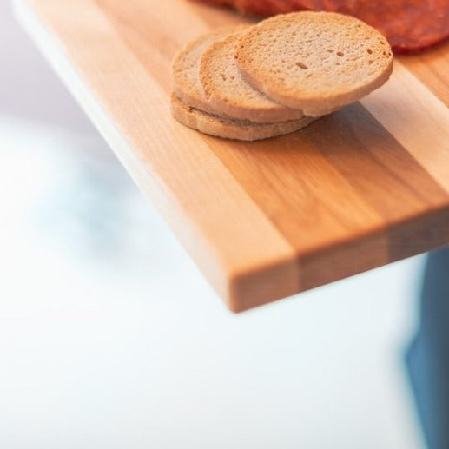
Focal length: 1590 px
<question>Estimate the physical length of the round bread cracker at pixel <313, 60> from the picture. Give it in millimetres.</question>
<answer>55</answer>
<question>Tell me how far it is between the wooden cutting board at pixel <326, 162> and the round bread cracker at pixel <313, 60>. Give it in millimetres.</question>
<answer>37</answer>
<question>Please estimate the real-world length of the stack of bread crackers at pixel <277, 74>, taking its longest visible dimension. Give it in millimetres.</question>
<answer>80</answer>
